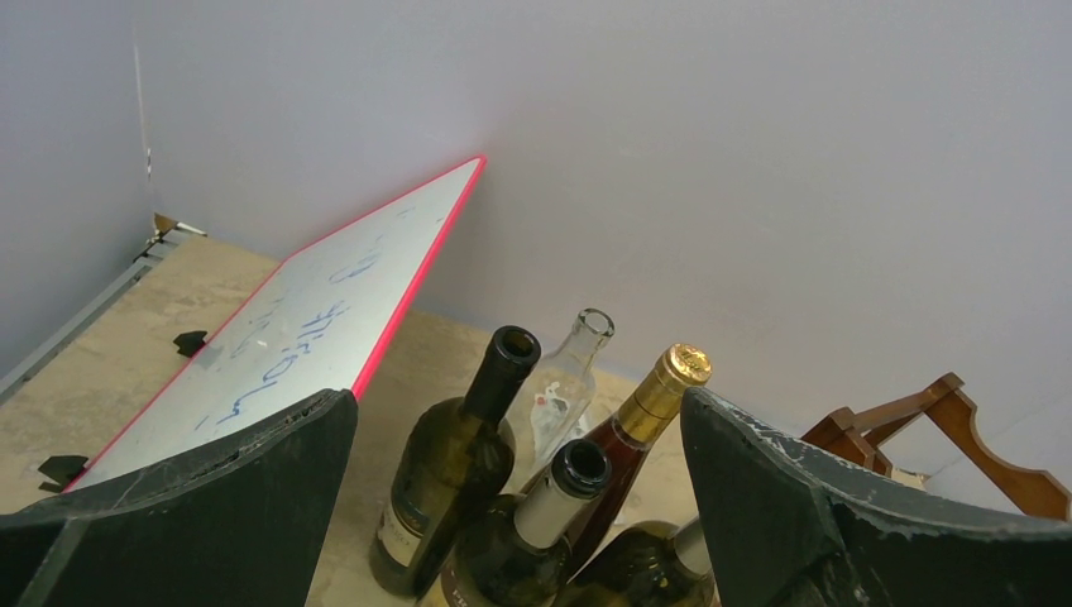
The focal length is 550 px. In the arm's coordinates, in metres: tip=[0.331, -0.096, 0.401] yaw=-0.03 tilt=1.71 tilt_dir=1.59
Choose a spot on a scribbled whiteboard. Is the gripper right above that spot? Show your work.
Scribbled whiteboard: pixel (300, 344)
Spot straight below the gripper: below the image
Offset right in the image ≈ -0.101 m
Offset up in the image ≈ 0.183 m
Image right, in the arm's axes = (cos(yaw), sin(yaw)) = (cos(-0.03), sin(-0.03)) = (1.000, -0.030)
Image up, in the arm's axes = (-sin(yaw), cos(yaw)) = (0.030, 1.000)
Move = offset right · image right + offset up · image up = -0.101 · (1.000, -0.030) + 0.183 · (0.030, 1.000) = (-0.096, 0.186) m
New position = tip + move = (0.331, -0.096) + (-0.096, 0.186) = (0.235, 0.090) m
Length of the move = √((-0.096)² + 0.186²) = 0.209 m
Lined up (within 0.02 m)? 0.209 ≥ 0.02, so no
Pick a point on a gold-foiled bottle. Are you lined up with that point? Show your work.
Gold-foiled bottle: pixel (631, 430)
Spot straight below the gripper: below the image
Offset right in the image ≈ 0.111 m
Offset up in the image ≈ 0.109 m
Image right, in the arm's axes = (cos(yaw), sin(yaw)) = (cos(-0.03), sin(-0.03)) = (1.000, -0.030)
Image up, in the arm's axes = (-sin(yaw), cos(yaw)) = (0.030, 1.000)
Move = offset right · image right + offset up · image up = 0.111 · (1.000, -0.030) + 0.109 · (0.030, 1.000) = (0.114, 0.106) m
New position = tip + move = (0.331, -0.096) + (0.114, 0.106) = (0.445, 0.010) m
Length of the move = √(0.114² + 0.106²) = 0.156 m
Lined up (within 0.02 m)? 0.156 ≥ 0.02, so no
